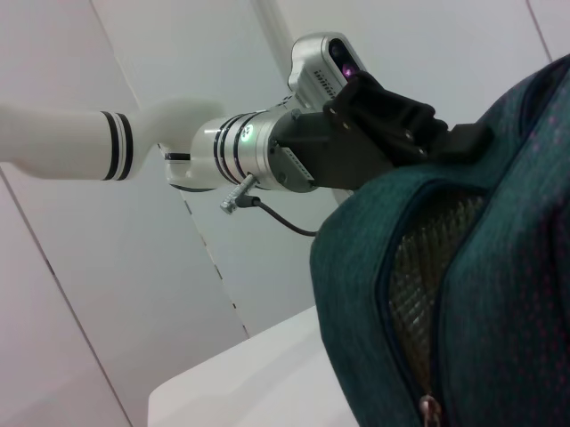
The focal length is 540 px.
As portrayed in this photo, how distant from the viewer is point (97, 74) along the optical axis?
4.253 feet

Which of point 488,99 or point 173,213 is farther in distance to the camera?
point 173,213

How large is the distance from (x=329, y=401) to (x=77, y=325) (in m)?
0.96

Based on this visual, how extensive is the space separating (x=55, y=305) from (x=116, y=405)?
0.27 m

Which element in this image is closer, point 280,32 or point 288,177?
point 288,177

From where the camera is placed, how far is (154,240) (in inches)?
50.73

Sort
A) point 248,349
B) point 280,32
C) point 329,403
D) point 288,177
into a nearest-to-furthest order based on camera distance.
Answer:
point 288,177 < point 329,403 < point 248,349 < point 280,32

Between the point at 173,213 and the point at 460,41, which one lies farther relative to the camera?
the point at 173,213

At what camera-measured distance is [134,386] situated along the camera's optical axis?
1.27m

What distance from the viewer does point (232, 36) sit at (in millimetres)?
1274

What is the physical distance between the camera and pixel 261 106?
1.28 m

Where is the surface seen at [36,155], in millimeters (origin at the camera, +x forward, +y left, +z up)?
(420, 196, 46)

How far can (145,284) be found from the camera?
4.205 feet

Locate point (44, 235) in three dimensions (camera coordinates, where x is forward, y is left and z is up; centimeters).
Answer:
(126.0, 57.0, -4.6)

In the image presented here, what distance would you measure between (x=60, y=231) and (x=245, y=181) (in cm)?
102.6

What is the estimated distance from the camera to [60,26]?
4.211 feet

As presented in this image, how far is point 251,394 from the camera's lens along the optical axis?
55.2cm

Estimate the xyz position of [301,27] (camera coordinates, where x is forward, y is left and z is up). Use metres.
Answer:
(1.143, -0.022, 0.398)

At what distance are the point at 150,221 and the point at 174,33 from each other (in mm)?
450

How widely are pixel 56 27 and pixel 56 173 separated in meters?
1.01

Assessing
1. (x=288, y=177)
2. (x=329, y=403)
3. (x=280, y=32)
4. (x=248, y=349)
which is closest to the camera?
(x=288, y=177)

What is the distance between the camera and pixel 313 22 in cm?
108.4

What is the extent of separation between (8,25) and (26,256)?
0.54m
